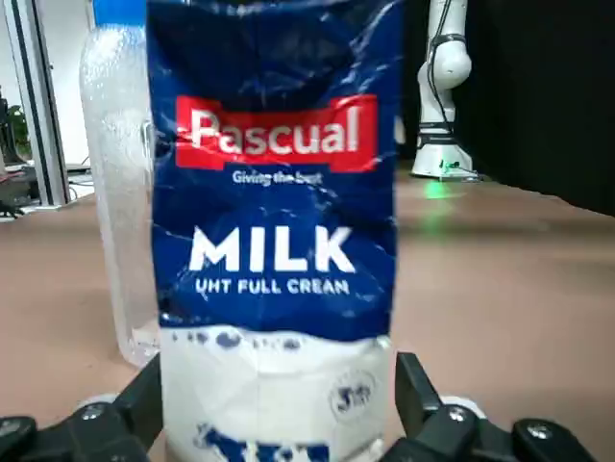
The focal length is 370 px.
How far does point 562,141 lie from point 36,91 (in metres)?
1.165

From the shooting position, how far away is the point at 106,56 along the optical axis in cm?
21.3

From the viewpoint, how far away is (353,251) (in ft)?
0.296

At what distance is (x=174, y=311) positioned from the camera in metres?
0.090

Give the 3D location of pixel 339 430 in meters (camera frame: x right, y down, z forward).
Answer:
(0.007, 0.047, 0.089)

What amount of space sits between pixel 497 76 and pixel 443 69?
0.531 feet

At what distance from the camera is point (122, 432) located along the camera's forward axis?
83 millimetres

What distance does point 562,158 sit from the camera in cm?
93.1

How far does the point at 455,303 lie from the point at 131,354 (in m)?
0.305

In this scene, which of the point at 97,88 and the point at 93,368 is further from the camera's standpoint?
the point at 93,368

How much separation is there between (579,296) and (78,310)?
0.521 meters

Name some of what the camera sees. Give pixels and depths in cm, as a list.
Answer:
- milk (274, 232): 8.9 cm

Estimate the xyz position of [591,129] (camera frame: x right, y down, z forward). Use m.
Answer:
(0.640, -0.242, 0.838)

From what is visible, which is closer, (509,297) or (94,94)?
(94,94)

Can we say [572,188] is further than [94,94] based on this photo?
Yes

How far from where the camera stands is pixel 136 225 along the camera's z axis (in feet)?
0.812

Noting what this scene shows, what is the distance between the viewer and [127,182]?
237 mm

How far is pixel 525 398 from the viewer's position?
0.826 ft
